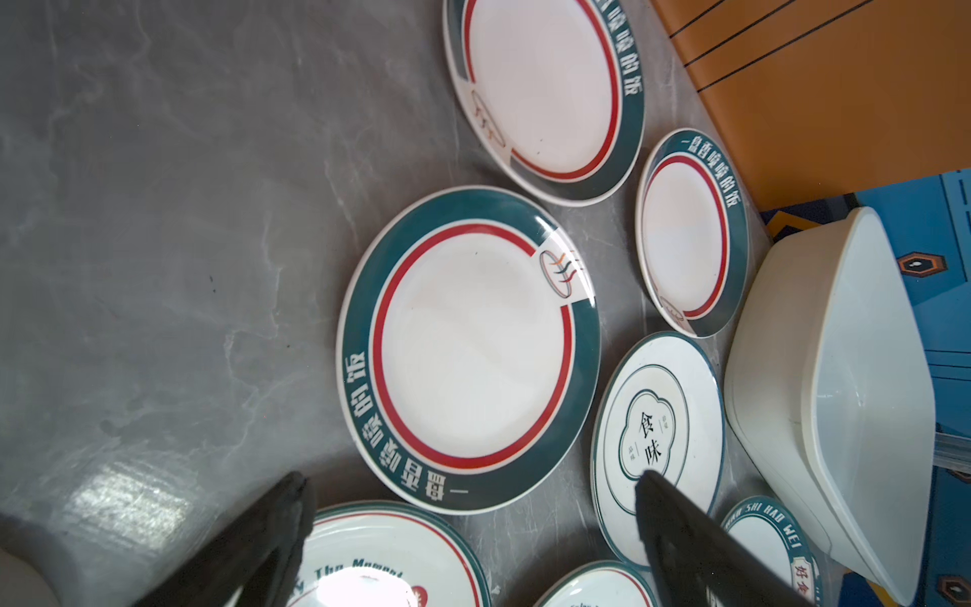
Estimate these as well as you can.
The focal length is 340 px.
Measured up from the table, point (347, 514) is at 1.9 cm.
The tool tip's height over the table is 13.4 cm.
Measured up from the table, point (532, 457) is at 1.5 cm.
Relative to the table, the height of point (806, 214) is 3.2 cm.
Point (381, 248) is 2.3 cm above the table.
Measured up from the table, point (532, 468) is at 1.9 cm.
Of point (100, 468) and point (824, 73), point (824, 73) is higher.
